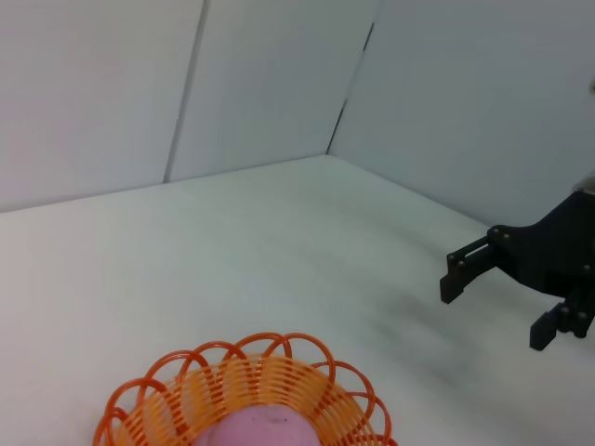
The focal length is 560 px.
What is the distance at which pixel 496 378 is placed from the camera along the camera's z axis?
49.3 centimetres

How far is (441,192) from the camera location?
920mm

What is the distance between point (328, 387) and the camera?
348 mm

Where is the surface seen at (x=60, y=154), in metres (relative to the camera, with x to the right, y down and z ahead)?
(-0.207, -0.064, 0.514)

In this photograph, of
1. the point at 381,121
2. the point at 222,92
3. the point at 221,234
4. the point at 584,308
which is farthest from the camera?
the point at 381,121

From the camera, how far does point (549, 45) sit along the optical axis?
79.6cm

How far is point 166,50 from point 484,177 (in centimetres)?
53.9

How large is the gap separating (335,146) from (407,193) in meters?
0.16

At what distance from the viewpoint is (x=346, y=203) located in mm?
782

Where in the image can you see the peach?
[261,432]

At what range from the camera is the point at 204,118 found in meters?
0.66

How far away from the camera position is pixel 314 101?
0.86 meters

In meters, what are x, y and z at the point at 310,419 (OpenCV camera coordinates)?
(0.012, 0.117, 0.342)

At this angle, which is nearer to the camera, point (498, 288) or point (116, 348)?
point (116, 348)

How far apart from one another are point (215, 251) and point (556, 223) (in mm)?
299

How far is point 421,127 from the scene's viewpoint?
2.993ft

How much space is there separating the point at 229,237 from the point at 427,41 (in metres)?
0.50
